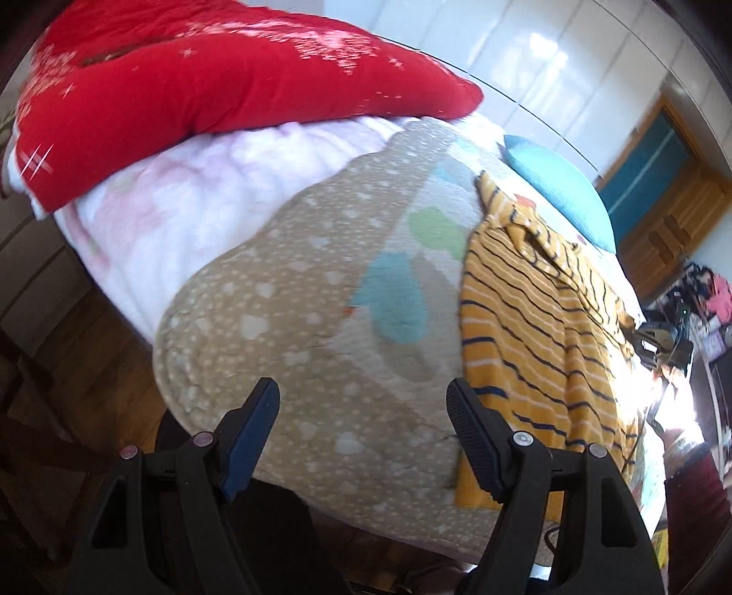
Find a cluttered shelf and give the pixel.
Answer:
(700, 302)

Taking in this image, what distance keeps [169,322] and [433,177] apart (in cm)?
38.5

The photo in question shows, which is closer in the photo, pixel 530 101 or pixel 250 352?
pixel 250 352

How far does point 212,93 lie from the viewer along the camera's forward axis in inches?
7.92

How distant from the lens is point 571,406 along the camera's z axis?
8.26 inches

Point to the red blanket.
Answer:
(206,73)

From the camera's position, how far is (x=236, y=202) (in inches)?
8.44

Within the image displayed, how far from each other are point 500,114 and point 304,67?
2009mm

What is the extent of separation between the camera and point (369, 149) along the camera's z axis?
0.372 m

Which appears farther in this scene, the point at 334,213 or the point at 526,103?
the point at 526,103

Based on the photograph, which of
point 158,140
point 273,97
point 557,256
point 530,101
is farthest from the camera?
point 530,101

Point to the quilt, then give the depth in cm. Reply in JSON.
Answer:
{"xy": [284, 321], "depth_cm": 17.2}

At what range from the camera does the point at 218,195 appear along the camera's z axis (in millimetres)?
210

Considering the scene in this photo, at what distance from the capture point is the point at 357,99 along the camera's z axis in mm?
369

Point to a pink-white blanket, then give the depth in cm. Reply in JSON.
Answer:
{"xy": [183, 197], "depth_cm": 19.1}

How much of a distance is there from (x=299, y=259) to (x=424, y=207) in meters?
0.190

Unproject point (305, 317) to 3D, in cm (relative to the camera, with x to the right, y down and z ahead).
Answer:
(-3.6, 0.7, 17.6)

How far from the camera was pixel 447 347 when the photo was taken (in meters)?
0.201

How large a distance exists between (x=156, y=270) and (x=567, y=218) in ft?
2.845

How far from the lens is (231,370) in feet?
0.521

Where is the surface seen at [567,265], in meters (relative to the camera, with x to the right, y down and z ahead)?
(0.329, -0.065, 0.360)
